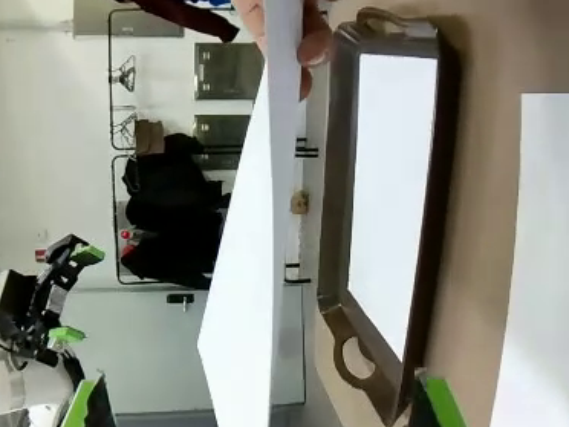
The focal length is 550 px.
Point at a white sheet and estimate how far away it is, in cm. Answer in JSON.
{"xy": [396, 94], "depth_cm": 52.6}
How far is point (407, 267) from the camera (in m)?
0.522
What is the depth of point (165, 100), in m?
3.977
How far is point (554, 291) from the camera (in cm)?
31.1
